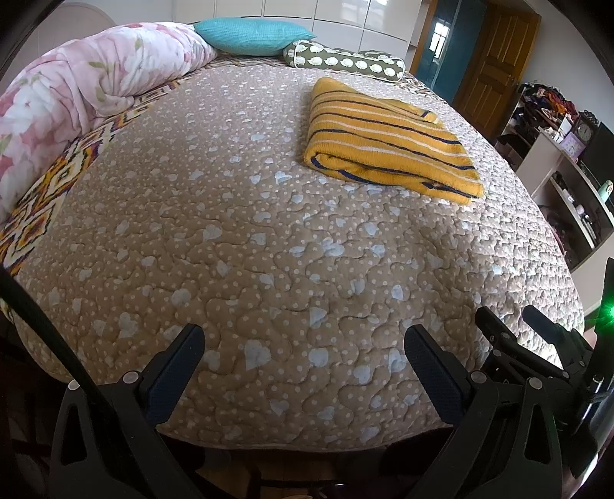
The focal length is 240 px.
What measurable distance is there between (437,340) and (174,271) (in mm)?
201

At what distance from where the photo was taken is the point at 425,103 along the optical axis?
1.722 feet

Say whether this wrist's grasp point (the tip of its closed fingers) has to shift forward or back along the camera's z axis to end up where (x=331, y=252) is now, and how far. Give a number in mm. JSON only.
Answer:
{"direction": "forward", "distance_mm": 48}

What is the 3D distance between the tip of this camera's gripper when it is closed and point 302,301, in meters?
0.024

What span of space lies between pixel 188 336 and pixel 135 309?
7.8 cm

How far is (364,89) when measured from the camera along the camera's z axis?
18.74 inches

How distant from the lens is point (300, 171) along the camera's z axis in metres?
0.237

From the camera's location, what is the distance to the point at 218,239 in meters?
0.173

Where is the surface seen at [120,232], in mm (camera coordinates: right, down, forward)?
(-167, -22, 164)

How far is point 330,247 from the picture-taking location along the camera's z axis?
182mm

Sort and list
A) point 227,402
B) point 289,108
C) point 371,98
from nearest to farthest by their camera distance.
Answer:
point 227,402 → point 371,98 → point 289,108

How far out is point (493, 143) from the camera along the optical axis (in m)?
1.610

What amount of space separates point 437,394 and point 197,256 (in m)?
0.168

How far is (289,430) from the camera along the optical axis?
4.56 inches

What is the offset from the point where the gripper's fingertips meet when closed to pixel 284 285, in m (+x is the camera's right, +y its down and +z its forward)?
(-0.014, -0.015, 0.028)

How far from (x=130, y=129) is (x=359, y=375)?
465 mm

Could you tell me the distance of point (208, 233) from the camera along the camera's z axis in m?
0.175

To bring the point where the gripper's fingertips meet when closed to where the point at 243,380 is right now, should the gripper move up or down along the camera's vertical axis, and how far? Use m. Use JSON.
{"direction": "down", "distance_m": 0.039}

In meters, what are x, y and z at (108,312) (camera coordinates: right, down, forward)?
(-0.142, 0.041, 0.122)

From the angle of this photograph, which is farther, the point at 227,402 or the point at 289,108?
the point at 289,108

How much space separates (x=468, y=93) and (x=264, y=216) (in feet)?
10.787

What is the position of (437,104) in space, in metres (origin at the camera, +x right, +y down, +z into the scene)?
(0.421, -0.485, 0.549)

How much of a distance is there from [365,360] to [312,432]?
5.9 cm

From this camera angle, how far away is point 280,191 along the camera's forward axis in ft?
0.708

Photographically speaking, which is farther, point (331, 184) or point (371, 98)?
point (371, 98)

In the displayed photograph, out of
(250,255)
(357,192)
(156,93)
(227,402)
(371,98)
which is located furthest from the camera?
(156,93)

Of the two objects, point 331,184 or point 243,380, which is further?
point 331,184
